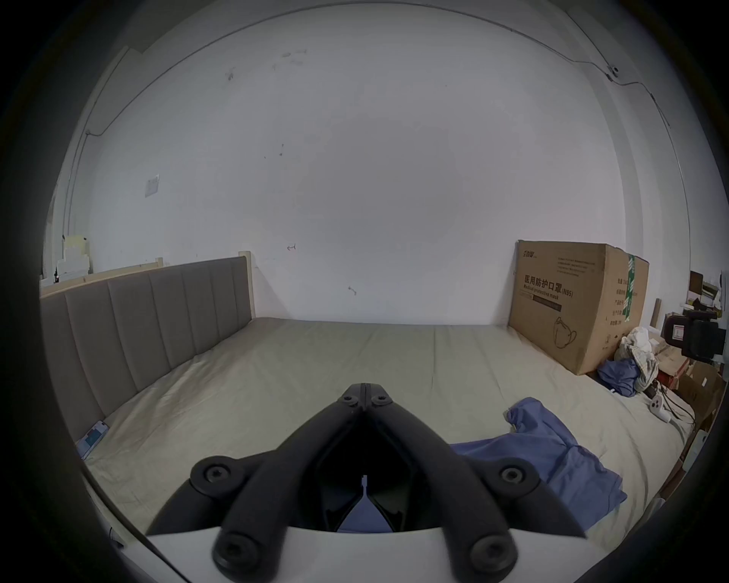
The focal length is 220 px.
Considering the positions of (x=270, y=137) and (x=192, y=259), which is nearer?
(x=270, y=137)

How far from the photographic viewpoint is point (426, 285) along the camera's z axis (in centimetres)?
110.7

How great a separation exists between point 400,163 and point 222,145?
3.776ft

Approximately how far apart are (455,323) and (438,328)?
0.512ft

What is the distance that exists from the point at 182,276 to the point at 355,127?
110.0 centimetres

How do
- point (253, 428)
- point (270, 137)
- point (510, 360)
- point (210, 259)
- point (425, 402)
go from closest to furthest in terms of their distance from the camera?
1. point (253, 428)
2. point (425, 402)
3. point (510, 360)
4. point (270, 137)
5. point (210, 259)

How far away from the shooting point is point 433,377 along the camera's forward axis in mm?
630

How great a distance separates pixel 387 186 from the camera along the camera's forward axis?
3.330 feet

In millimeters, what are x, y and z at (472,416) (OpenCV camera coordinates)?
(270, 314, 441)

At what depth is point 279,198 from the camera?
105.4cm

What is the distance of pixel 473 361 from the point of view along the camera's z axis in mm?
714

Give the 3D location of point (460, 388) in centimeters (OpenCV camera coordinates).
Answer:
(28.5, 28.8, 56.2)

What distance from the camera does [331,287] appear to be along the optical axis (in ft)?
3.737

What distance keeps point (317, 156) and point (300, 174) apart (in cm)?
13.0

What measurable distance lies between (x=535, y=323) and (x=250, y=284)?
1.552 meters

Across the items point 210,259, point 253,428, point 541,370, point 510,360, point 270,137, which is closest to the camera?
point 253,428

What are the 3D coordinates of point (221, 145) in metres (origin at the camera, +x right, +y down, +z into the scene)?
(-0.934, -0.956, 0.983)

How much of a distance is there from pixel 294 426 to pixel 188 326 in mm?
588

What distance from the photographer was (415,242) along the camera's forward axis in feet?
3.500

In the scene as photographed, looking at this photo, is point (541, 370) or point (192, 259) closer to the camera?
point (541, 370)

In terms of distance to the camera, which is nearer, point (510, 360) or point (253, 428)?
point (253, 428)

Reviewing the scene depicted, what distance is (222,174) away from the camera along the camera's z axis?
3.362 ft

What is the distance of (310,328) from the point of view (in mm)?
1029
